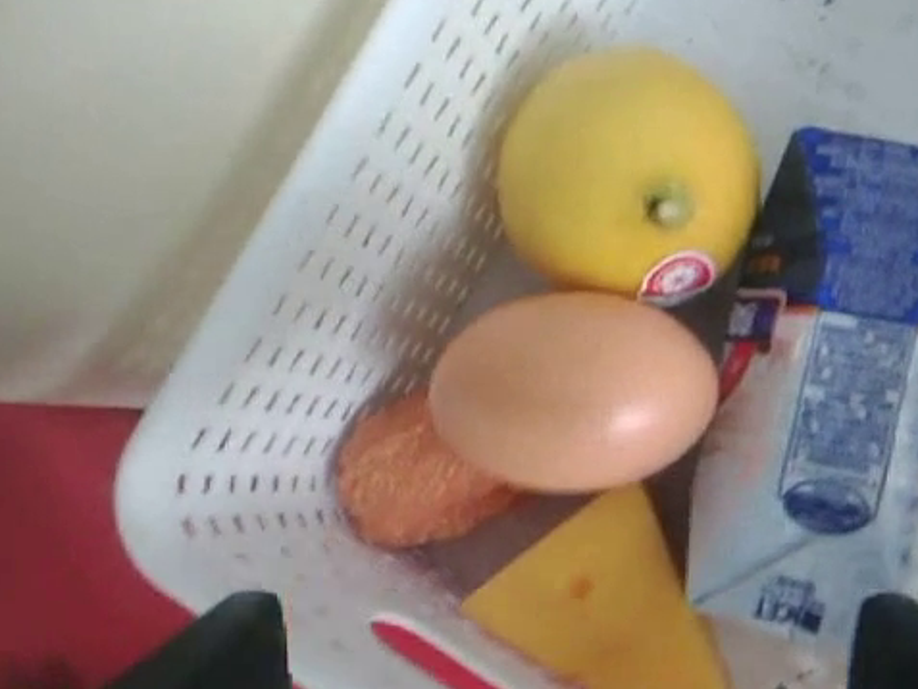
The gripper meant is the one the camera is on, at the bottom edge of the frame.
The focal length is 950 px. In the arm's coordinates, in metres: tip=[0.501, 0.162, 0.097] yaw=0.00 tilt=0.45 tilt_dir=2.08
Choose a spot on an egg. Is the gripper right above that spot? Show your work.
Egg: pixel (574, 389)
Where the gripper would land: (652, 571)
Offset right in the image ≈ -0.013 m
Offset up in the image ≈ 0.037 m
Image right, in the arm's axes = (cos(yaw), sin(yaw)) = (cos(0.00), sin(0.00)) = (1.000, 0.000)
Image up, in the arm's axes = (-sin(yaw), cos(yaw)) = (0.000, 1.000)
Move = offset right × image right + offset up × image up = -0.013 × (1.000, 0.000) + 0.037 × (0.000, 1.000) = (-0.013, 0.037) m
Goal = tip + move = (0.501, 0.162) + (-0.013, 0.037) = (0.488, 0.199) m
Distance to move = √((-0.013)² + 0.037²) = 0.039 m
Lined up (within 0.02 m)? 0.039 ≥ 0.02, so no
